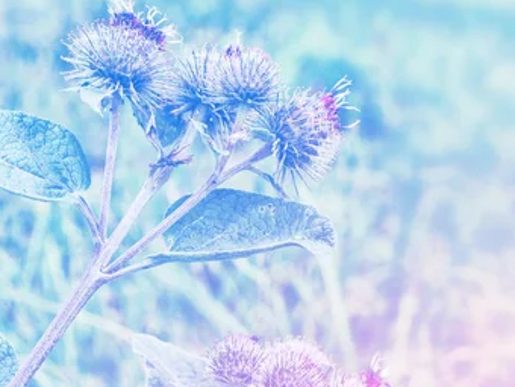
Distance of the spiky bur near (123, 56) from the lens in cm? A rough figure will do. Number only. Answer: 43
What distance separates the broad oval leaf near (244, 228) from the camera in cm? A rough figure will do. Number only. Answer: 43
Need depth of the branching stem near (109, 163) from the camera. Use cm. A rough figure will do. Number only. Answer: 43
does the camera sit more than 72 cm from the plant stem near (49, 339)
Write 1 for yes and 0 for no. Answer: 0
